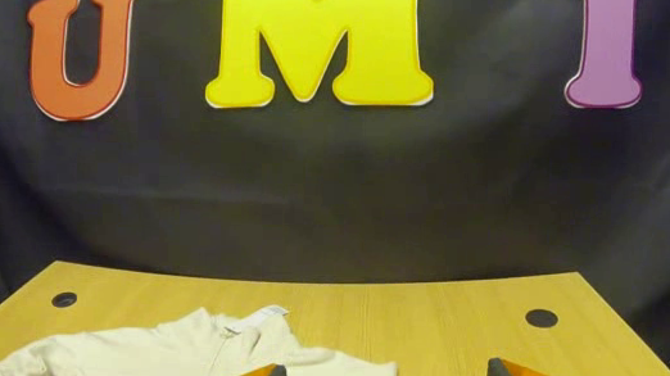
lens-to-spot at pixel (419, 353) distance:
543 mm
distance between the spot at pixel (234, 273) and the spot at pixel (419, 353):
396 mm
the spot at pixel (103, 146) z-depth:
696 mm
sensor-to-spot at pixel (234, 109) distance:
656 mm
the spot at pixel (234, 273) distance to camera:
767 mm
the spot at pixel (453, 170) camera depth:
652 mm
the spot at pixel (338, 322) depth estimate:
633 mm
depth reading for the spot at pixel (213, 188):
706 mm
